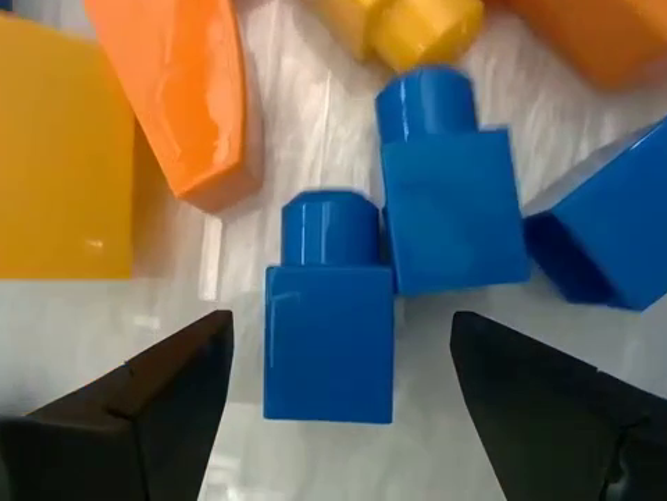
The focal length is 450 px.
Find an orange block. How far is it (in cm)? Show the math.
Position in the image: (168, 41)
Edges: (134, 113), (243, 66)
Span in pixels = sqrt((243 - 134)^2 + (113 - 66)^2) = 119 px
Actual span: about 3.0 cm
Distance from the camera = focal length * actual span / span in pixels = 450 * 3.0 / 119 = 11.3 cm
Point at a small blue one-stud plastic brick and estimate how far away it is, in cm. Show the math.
Position in the image: (330, 285)
Edges: (328, 420), (331, 190)
Span in pixels = sqrt((331 - 328)^2 + (420 - 190)^2) = 230 px
Actual span: about 5.7 cm
Distance from the camera = focal length * actual span / span in pixels = 450 * 5.7 / 230 = 11.2 cm
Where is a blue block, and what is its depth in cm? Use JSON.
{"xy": [626, 224], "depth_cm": 10.7}
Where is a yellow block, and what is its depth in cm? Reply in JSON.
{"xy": [27, 216], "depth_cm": 10.4}
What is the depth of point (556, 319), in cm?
13.6
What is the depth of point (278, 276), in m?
0.112
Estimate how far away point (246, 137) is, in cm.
11.3
